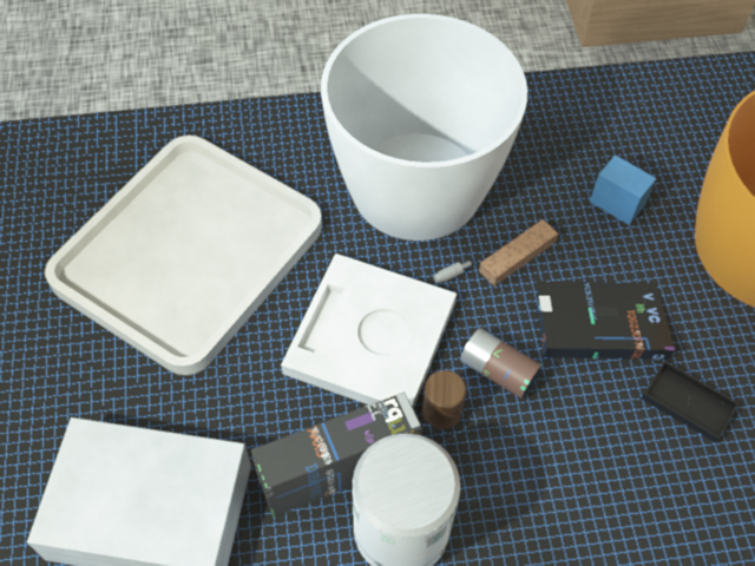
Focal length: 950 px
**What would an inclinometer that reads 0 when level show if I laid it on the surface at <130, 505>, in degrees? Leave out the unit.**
0

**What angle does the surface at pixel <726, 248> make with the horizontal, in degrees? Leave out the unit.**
84

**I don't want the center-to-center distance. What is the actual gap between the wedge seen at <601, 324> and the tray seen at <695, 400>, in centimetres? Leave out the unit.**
0.6

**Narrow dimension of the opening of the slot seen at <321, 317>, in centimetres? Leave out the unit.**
1.6

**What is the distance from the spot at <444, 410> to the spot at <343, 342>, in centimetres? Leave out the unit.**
11.1

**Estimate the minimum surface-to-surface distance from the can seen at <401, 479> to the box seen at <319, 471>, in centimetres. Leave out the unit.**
1.1

